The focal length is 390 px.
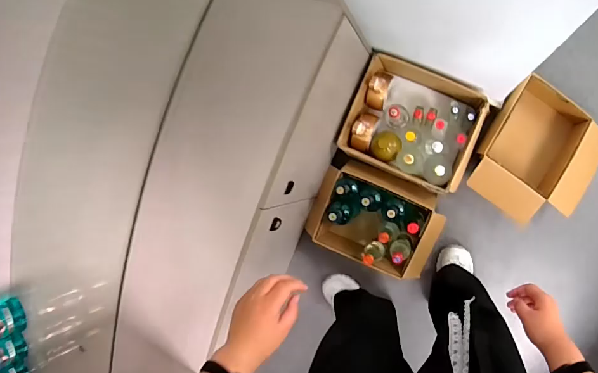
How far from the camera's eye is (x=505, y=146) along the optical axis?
1.089 metres

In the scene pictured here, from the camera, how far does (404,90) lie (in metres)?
1.292

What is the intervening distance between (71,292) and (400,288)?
3.587ft

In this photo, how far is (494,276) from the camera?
123.4 cm

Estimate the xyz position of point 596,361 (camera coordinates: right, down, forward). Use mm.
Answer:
(1217, 653, 1130)

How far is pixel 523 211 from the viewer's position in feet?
3.633

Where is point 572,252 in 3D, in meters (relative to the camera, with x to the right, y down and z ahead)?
(0.954, 0.190, 1.112)

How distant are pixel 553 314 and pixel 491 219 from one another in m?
0.767

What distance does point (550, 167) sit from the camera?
114.6 cm

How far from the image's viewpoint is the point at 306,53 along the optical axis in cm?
78.8

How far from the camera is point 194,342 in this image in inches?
35.98

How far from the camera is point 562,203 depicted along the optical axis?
3.593ft

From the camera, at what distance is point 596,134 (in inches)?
39.07

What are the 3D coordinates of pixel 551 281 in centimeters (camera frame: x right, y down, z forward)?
(88.0, 29.4, 112.7)
